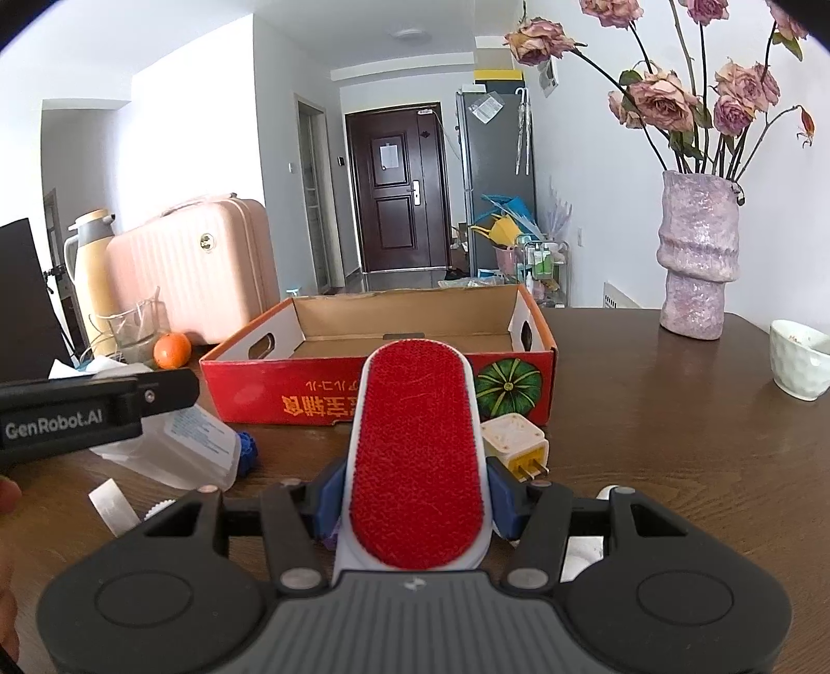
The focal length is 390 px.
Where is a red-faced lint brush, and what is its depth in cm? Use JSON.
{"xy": [417, 466], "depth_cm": 12.7}
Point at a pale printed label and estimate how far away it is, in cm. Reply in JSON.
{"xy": [203, 433], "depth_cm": 17.6}
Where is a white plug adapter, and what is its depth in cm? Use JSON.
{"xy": [513, 441], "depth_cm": 25.5}
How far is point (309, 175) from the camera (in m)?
3.40
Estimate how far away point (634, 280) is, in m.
1.11
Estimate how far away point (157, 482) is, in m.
0.28
